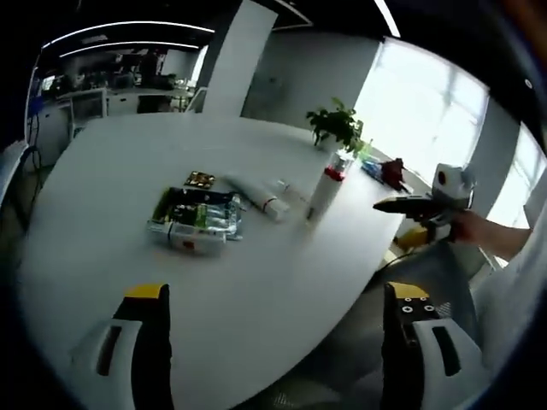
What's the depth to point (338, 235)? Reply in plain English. Point (338, 235) sits 0.39 m from the camera.
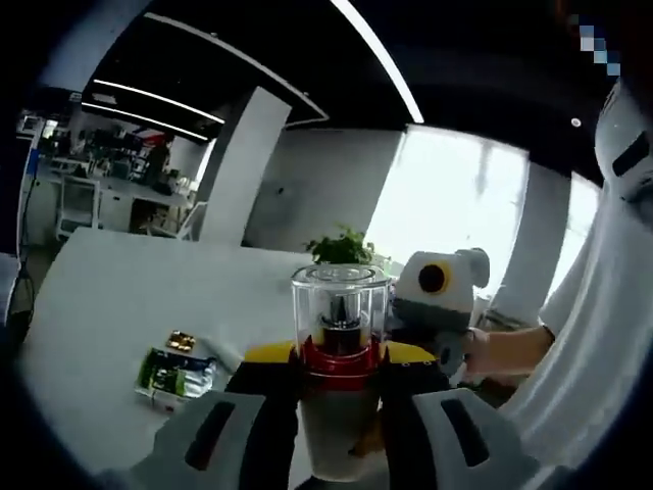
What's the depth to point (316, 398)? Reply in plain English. Point (316, 398) sits 0.08 m from the camera.
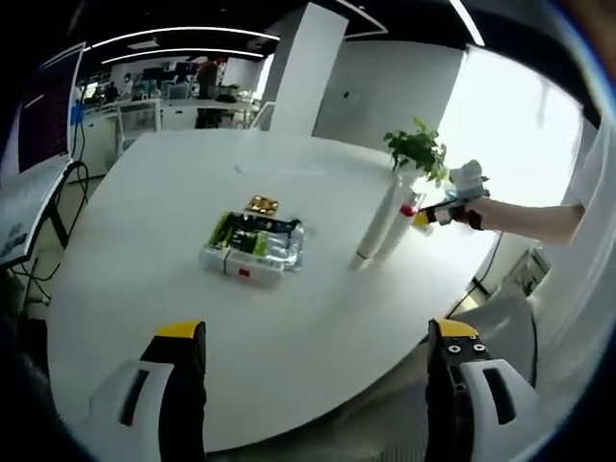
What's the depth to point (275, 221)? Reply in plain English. Point (275, 221) sits 0.40 m from the camera.
